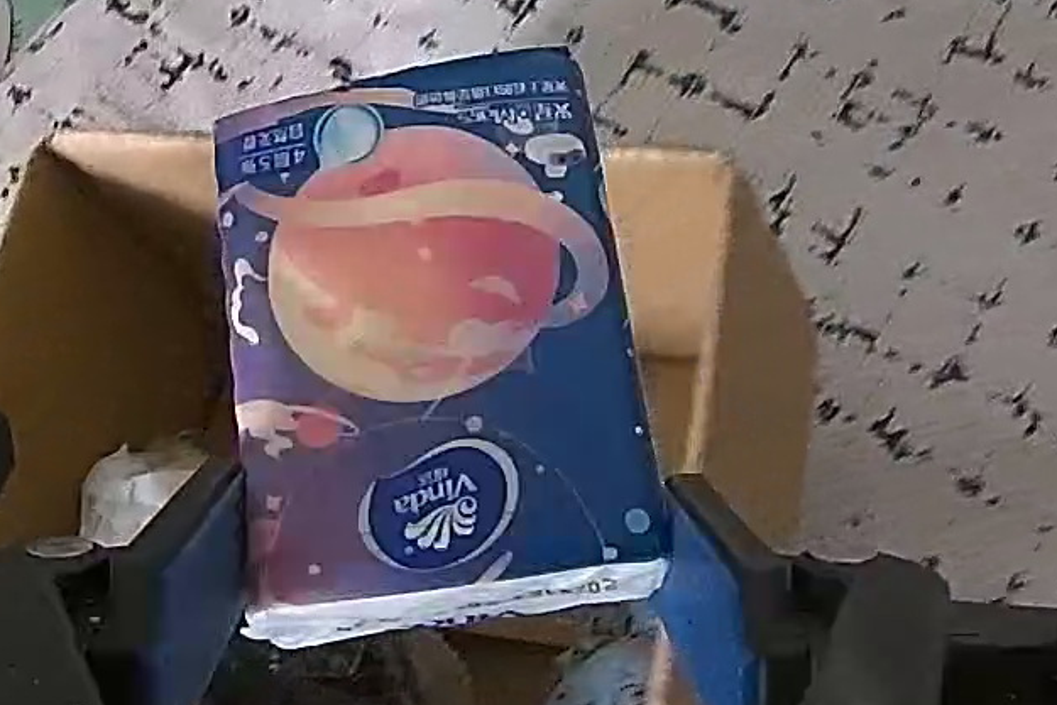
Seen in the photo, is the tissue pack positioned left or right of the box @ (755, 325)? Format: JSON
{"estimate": "left"}
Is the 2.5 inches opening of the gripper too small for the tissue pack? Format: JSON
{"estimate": false}
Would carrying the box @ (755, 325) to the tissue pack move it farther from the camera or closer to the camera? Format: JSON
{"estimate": "closer"}
